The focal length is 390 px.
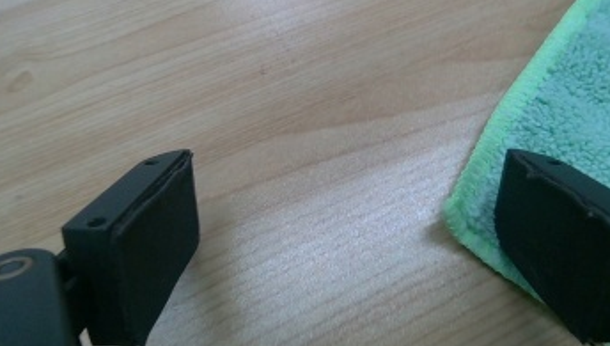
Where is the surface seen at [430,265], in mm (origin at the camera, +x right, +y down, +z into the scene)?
(33, 24, 98)

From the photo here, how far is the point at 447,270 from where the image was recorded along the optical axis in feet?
0.32

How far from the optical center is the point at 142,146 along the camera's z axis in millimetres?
121

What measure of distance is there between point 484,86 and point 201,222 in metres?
0.10

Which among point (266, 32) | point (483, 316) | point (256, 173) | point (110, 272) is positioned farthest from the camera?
point (266, 32)

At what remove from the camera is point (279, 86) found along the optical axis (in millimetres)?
127

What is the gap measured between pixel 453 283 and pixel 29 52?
161 millimetres

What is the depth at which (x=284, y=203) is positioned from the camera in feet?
0.36

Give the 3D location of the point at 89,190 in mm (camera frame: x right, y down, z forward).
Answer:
(-63, 5, 116)

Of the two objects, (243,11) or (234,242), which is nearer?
(234,242)

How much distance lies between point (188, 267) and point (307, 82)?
6.8 centimetres

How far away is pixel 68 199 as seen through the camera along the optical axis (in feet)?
0.38

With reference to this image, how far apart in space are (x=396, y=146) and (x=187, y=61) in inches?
3.05

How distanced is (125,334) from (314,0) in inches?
4.88

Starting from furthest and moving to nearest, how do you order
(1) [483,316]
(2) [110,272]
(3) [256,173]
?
(3) [256,173]
(1) [483,316]
(2) [110,272]

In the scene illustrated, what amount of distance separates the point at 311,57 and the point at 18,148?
0.10 meters

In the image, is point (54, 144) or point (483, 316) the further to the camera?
point (54, 144)

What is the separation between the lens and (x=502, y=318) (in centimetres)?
9.1

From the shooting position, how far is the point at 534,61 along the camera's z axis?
12.2 centimetres

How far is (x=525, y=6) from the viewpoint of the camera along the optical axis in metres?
0.14

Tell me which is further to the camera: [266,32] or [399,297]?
[266,32]

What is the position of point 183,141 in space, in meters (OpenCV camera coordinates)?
(-0.037, -0.010, 0.121)

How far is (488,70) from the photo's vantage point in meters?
0.12
